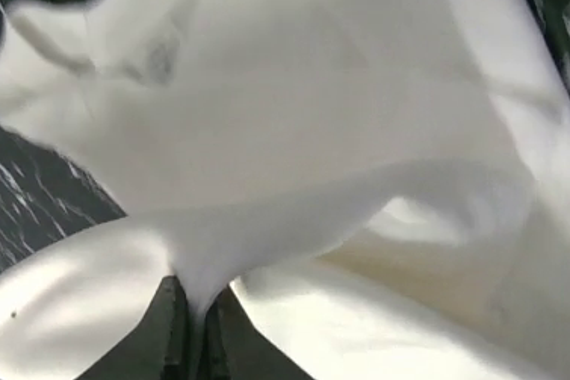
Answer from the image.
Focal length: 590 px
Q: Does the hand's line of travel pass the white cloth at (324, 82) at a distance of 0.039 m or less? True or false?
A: false
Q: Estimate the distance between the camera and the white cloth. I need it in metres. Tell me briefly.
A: Somewhere near 0.226 m.
